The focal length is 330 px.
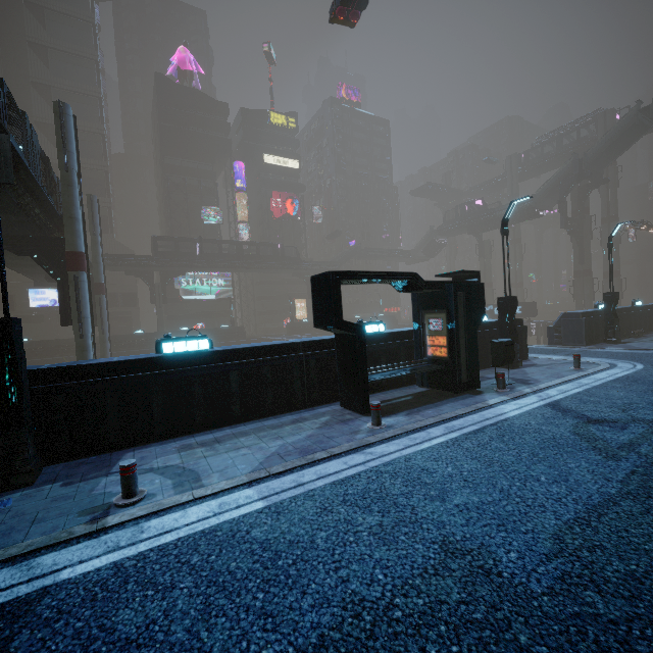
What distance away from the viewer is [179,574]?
3.55 meters

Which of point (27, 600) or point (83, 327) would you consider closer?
point (27, 600)

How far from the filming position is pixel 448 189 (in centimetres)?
7394

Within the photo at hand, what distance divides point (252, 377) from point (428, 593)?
21.6ft

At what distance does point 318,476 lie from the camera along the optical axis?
5523 mm

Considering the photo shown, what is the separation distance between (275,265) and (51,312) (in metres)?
35.4

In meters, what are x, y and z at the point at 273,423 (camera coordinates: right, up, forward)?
(-1.36, -2.53, 8.48)

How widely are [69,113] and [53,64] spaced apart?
5359 centimetres

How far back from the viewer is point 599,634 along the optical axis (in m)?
2.64

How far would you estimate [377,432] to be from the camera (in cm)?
743

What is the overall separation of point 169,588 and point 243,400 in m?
5.45

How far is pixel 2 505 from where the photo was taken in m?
5.25

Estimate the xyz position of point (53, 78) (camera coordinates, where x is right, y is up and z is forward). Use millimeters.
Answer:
(-42711, 38879, 51094)

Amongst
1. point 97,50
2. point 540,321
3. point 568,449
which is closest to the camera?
point 568,449

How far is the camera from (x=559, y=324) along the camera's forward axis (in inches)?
782

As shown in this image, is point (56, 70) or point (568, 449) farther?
point (56, 70)

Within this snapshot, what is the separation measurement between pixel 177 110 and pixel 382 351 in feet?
212

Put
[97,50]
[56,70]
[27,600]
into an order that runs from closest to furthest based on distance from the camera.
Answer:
[27,600]
[56,70]
[97,50]

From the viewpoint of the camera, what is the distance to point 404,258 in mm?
71062

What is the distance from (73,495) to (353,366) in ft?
20.3

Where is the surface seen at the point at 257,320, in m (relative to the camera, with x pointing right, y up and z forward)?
(-13.95, 1.14, 66.12)

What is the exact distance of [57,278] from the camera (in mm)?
18172

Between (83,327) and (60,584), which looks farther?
(83,327)
